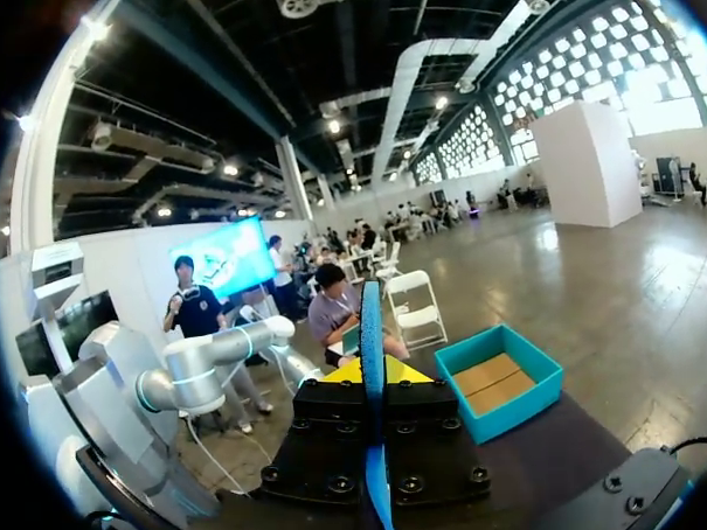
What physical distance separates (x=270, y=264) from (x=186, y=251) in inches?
36.10

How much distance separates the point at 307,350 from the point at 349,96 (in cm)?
601.5

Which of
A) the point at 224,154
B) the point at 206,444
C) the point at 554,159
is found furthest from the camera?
the point at 224,154

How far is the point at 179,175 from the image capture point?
15.039 ft

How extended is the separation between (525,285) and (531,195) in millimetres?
5491

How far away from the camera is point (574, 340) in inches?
55.94

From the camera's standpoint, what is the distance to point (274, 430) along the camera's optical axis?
5.941ft

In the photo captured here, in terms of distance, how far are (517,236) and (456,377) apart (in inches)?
215.15

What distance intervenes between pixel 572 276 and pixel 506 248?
7.051 feet

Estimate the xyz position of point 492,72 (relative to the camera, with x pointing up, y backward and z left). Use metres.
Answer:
(5.926, -4.854, -4.026)

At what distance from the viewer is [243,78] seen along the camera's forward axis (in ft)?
11.842

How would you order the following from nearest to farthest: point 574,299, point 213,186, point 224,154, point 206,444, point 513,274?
point 206,444 → point 574,299 → point 513,274 → point 224,154 → point 213,186

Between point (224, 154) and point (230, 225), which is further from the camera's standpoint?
point (224, 154)

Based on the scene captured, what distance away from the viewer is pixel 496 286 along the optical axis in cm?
311.6

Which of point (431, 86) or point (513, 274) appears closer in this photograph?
point (513, 274)

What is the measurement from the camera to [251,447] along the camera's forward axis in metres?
1.596

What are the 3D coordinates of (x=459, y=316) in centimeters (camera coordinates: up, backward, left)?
(-64.3, -277.2, -129.3)

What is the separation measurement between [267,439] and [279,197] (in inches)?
286.27

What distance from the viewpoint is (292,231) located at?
21.479ft

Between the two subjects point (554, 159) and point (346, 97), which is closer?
point (554, 159)

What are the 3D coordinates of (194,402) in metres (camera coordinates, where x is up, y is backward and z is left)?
(-0.312, -0.416, 0.377)

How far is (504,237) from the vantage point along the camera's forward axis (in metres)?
5.138

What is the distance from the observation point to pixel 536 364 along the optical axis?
22.81 inches
